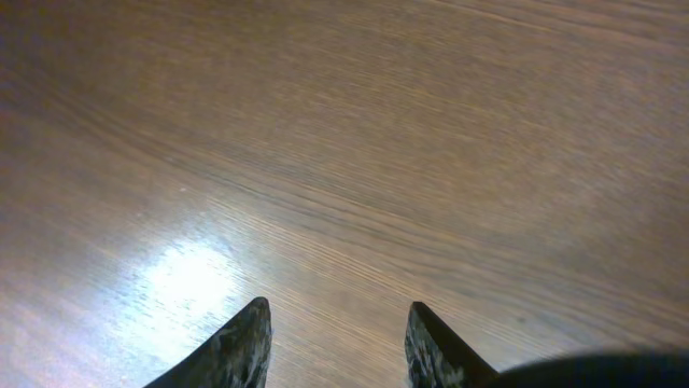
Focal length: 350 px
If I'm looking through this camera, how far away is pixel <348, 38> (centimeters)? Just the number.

23.8

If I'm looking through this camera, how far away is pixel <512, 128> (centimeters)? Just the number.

21.4

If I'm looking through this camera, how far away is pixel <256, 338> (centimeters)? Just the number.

7.5

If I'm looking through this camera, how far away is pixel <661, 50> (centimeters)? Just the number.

18.8

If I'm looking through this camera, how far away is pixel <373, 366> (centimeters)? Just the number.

26.0

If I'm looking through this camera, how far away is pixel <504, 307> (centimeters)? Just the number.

22.7

